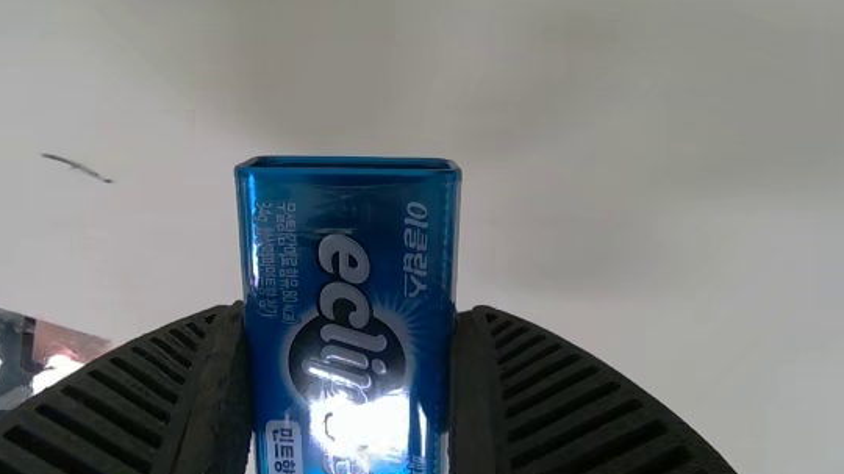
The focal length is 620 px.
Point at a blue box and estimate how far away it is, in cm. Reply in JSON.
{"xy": [344, 237], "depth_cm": 10.3}
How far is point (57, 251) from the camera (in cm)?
20.6
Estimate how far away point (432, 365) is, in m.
0.109
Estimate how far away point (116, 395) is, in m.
0.088
